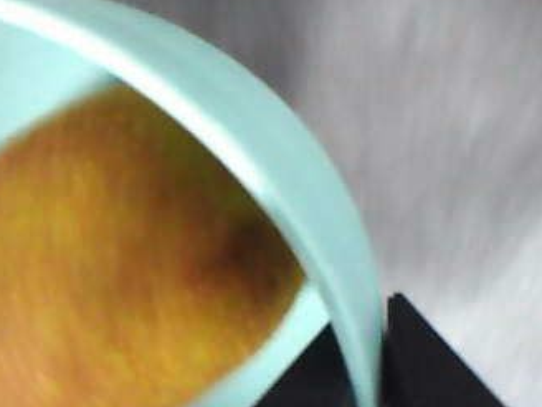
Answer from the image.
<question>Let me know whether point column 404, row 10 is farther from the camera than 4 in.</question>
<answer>Yes</answer>
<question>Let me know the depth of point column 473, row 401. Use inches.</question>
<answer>3.4 in</answer>
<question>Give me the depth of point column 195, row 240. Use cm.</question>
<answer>12.6 cm</answer>
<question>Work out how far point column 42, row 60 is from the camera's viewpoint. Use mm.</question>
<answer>142 mm</answer>
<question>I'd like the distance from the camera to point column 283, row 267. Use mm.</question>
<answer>135 mm</answer>
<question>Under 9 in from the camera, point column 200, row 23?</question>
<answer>Yes</answer>
